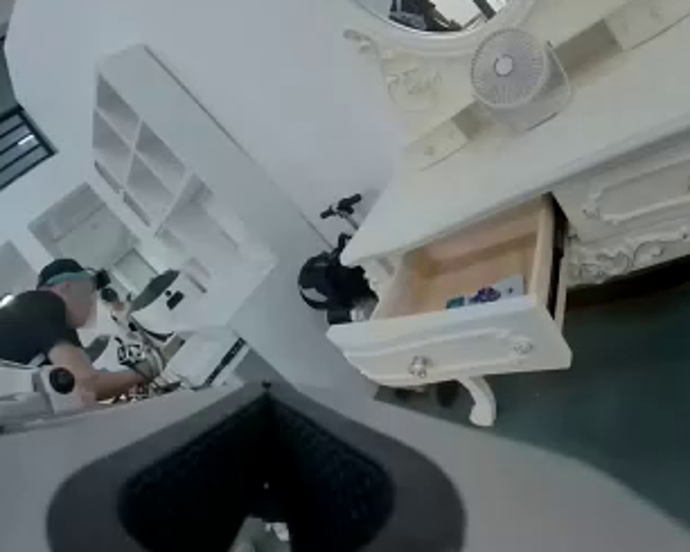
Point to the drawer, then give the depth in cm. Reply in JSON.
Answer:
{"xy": [461, 309], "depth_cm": 45.4}

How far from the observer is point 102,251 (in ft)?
11.339

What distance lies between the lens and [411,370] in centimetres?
53.3

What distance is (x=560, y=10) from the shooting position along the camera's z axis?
536mm

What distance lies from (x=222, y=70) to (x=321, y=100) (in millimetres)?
447

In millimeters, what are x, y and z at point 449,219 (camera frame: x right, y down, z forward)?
(185, -95, 592)

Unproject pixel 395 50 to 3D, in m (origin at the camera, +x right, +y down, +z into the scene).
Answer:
(0.150, -0.564, 0.760)

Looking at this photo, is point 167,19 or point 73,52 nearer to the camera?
point 167,19

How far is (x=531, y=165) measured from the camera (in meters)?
0.504

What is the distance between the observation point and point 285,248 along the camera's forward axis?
4.668 feet

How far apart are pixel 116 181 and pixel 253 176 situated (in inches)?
38.80

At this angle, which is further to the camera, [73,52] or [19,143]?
[19,143]

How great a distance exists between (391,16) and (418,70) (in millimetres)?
160

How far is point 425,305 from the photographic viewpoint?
70.4 centimetres

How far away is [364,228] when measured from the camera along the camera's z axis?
0.882m

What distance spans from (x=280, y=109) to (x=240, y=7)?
0.384m

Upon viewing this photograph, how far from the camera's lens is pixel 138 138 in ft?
4.073

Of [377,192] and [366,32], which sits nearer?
[366,32]
